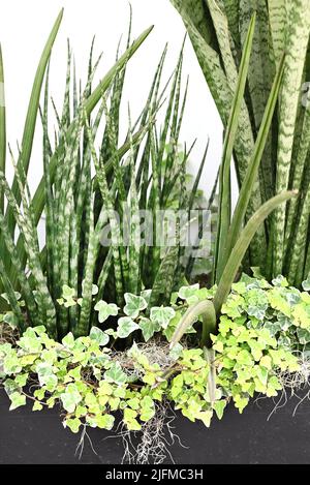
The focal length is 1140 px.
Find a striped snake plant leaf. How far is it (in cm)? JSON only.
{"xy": [229, 154], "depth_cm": 178.8}
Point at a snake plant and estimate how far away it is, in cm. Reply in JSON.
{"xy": [234, 225], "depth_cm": 178.8}
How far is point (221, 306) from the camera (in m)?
1.811
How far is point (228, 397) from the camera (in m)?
1.813
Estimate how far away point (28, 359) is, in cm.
180.8
